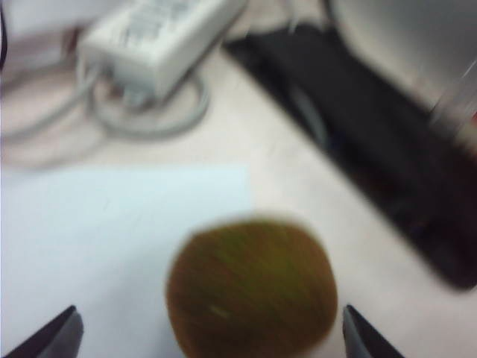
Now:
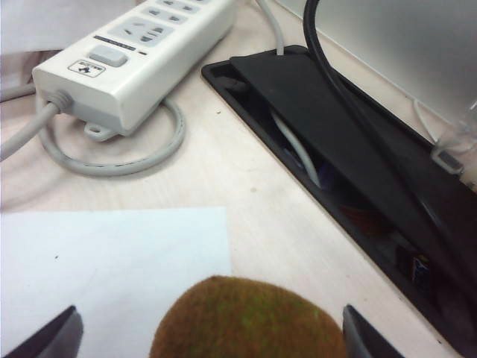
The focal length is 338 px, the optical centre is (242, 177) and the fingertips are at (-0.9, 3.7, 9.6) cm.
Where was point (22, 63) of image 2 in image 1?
[61, 40]
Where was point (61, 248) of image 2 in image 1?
[109, 197]
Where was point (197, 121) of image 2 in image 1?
[220, 91]
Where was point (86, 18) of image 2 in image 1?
out of view
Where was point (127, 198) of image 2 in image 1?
[162, 158]
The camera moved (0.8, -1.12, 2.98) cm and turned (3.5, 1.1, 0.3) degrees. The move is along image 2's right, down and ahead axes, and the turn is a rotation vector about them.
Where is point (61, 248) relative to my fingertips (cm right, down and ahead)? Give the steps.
Match in image 1: (109, 197)
Lens distortion: small
Corrected for the turn = (109, 197) rotated by (-3.5, -1.1, -0.3) degrees = (101, 219)
Parallax in x = 101 - 61 = 40 px
Pixels from centre = 101 - 242 = -141 px
Depth = (focal length * move right - pixels from centre * move ahead) / parallax = (338 * 0.8 - (-141) * 2.98) / 40 = (270.4 - (-420.18)) / 40 = 690.58 / 40 = 17.3 cm
Right of the camera = (x - centre x) * depth / focal length = (61 - 242) * 17.3 / 338 = -9.3 cm
Down from the camera = (y - centre y) * depth / focal length = (248 - 177) * 17.3 / 338 = 3.6 cm
From the fingertips = (right, down, depth) - fingertips = (-9.3, 3.6, 17.3) - (-0.9, 3.7, 9.6) = (-8.4, -0.1, 7.7) cm
Between the fingers? no
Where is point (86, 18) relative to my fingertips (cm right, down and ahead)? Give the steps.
Match in image 1: out of view, so can't triangulate
Estimated depth ≈ 24.8 cm
Right of the camera = (x - centre x) * depth / focal length = (86 - 242) * 24.8 / 338 = -11.4 cm
Down from the camera = (y - centre y) * depth / focal length = (18 - 177) * 24.8 / 338 = -11.7 cm
From the fingertips = (right, down, depth) - fingertips = (-11.4, -11.7, 24.8) - (-0.9, 3.7, 9.6) = (-10.5, -15.4, 15.2) cm
Between the fingers? no
